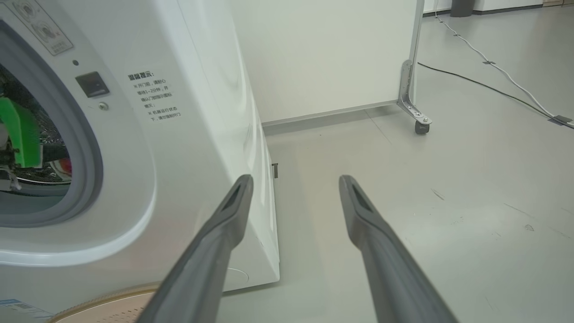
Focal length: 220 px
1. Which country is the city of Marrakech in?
Marrakech is in Morocco.
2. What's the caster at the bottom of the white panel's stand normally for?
It lets the stand be rolled around on the floor.
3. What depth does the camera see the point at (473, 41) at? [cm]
149.6cm
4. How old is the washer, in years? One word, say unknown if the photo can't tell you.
Unknown
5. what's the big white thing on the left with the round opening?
It's a front-loading washing machine.
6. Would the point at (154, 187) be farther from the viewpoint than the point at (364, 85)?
no
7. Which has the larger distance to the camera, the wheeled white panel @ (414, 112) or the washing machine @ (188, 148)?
the wheeled white panel
